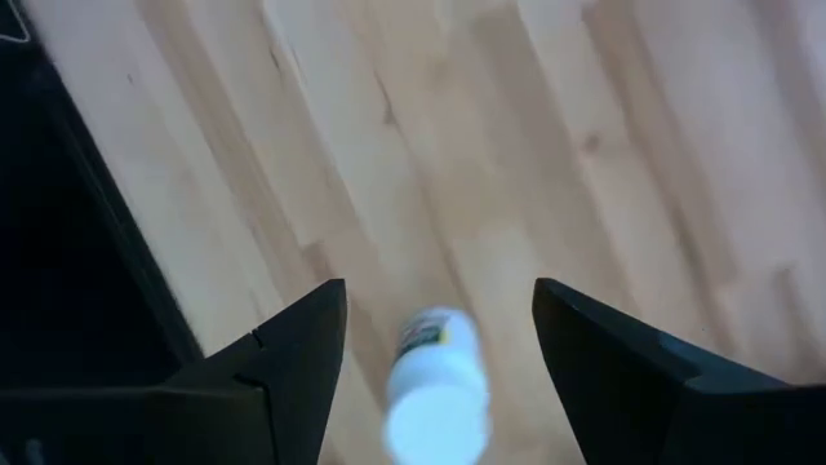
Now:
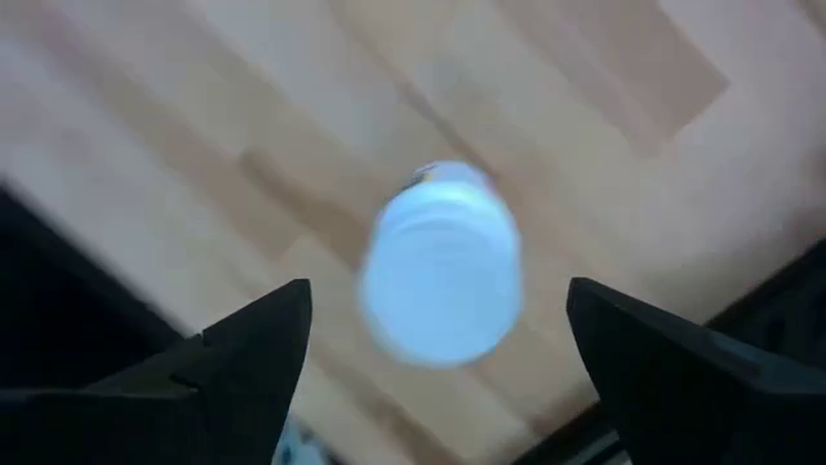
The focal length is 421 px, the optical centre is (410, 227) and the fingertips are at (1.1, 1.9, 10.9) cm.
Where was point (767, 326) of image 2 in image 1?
out of view
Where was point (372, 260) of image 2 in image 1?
[395, 406]
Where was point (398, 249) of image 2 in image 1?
[415, 406]
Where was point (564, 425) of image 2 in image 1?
out of view
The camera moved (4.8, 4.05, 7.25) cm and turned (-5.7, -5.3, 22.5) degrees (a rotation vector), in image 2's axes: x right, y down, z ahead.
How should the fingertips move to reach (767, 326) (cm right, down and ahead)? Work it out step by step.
Match in image 1: out of view, so can't triangulate
Depth ≈ 17.7 cm
Right of the camera ≈ 15.3 cm
Down from the camera ≈ 4.2 cm
Offset = (right, down, depth) − fingertips = (15.3, 4.2, 17.7) − (1.1, 1.9, 10.9) = (14.2, 2.3, 6.8) cm
Is that point where the fingertips would close? no
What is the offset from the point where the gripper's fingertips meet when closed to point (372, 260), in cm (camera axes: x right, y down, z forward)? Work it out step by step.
Match in image 1: (395, 406)
Lens distortion: small
With the camera's turn undone = (395, 406) rotated by (5.7, 5.3, -22.5) degrees = (493, 346)
Disparity in x = 493 − 372 = 121 px
Pixels from centre = 493 − 410 = 83 px
Depth = (focal length × move right − pixels from centre × move ahead) ÷ disparity = (421 × 4.8 − 83 × 7.25) ÷ 121 = (2020.8 − 601.75) ÷ 121 = 1419.05 ÷ 121 = 11.7 cm
Right of the camera = (x − centre x) × depth ÷ focal length = (372 − 410) × 11.7 ÷ 421 = -1.1 cm
Down from the camera = (y − centre y) × depth ÷ focal length = (260 − 227) × 11.7 ÷ 421 = 0.9 cm
Offset = (right, down, depth) − fingertips = (-1.1, 0.9, 11.7) − (1.1, 1.9, 10.9) = (-2.2, -1.0, 0.8) cm
Is that point where the fingertips would close? maybe
